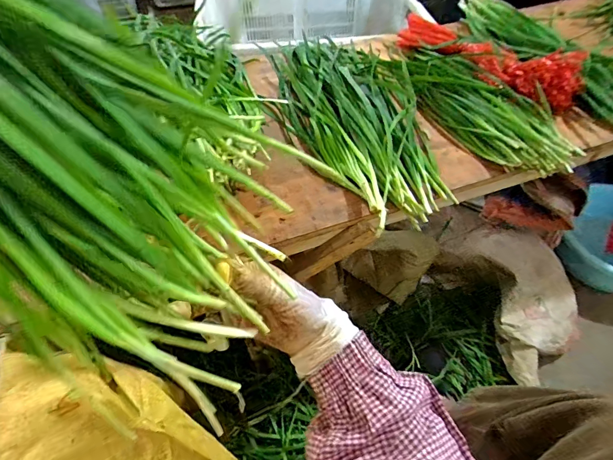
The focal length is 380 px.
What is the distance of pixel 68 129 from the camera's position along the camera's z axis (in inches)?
7.33

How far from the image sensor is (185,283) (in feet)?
0.765

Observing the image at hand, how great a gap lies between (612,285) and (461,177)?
0.561 m

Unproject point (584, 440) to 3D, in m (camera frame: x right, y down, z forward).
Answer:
(0.277, 0.210, 0.376)

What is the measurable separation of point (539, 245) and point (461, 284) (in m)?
0.177

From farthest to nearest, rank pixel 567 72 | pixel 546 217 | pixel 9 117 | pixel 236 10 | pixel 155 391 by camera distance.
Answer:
pixel 236 10, pixel 546 217, pixel 567 72, pixel 155 391, pixel 9 117

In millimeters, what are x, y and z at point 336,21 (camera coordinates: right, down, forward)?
(103, -712, 1289)

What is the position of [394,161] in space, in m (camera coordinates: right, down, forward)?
(0.120, -0.094, 0.515)

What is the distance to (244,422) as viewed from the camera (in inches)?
27.69

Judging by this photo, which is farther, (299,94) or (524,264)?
(524,264)

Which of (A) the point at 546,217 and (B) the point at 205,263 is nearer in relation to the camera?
(B) the point at 205,263

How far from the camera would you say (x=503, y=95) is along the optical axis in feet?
1.885

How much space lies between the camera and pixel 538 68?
55.2 cm

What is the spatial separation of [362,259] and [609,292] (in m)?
0.574

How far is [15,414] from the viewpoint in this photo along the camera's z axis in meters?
0.360

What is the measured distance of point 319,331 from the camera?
11.81 inches

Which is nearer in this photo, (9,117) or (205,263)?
(9,117)

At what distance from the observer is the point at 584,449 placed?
0.373m

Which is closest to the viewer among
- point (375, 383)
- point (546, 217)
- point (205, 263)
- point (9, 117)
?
point (9, 117)

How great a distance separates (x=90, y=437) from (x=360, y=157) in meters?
0.444

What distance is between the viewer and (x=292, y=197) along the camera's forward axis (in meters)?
0.506

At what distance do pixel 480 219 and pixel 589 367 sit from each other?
1.234 feet

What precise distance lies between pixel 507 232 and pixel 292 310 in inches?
27.60
